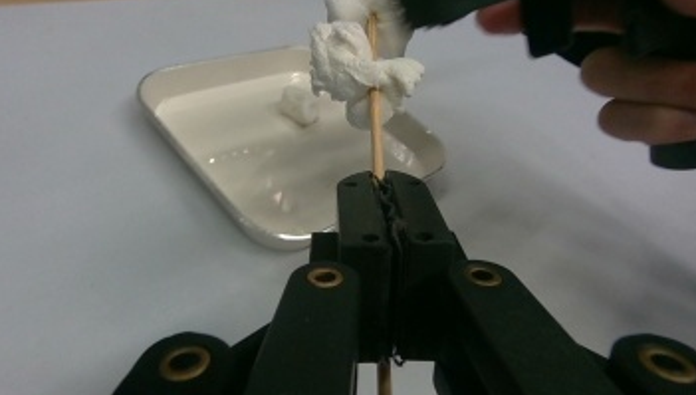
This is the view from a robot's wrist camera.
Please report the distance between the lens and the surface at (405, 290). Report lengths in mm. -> 81 millimeters
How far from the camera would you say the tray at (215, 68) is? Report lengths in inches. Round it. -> 11 inches
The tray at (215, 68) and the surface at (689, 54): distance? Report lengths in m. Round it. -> 0.25 meters
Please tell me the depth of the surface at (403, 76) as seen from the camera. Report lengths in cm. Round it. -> 15 centimeters
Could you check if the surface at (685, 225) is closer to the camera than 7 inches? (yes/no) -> No
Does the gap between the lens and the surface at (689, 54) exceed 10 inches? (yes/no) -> No
